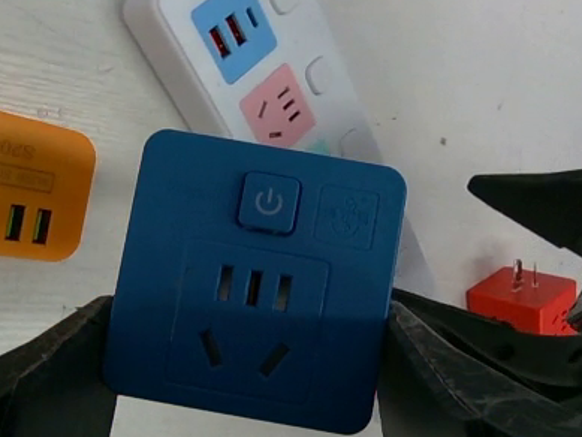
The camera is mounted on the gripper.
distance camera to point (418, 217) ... 401 mm
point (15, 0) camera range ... 219 mm
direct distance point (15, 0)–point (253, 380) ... 178 mm
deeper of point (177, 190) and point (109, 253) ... Point (109, 253)
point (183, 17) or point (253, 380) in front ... Point (253, 380)
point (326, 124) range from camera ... 292 mm
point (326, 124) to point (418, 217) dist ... 136 mm
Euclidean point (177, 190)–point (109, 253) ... 141 mm
